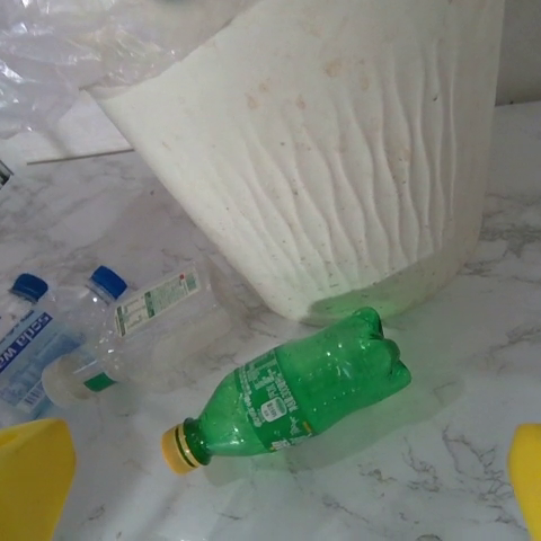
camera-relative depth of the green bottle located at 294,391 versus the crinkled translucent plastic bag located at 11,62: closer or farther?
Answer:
farther
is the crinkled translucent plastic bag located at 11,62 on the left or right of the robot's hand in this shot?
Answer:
left
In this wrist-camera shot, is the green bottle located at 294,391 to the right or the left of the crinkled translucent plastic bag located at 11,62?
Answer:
right
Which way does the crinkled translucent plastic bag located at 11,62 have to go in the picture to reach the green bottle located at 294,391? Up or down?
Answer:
down
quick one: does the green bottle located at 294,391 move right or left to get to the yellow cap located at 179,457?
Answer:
left
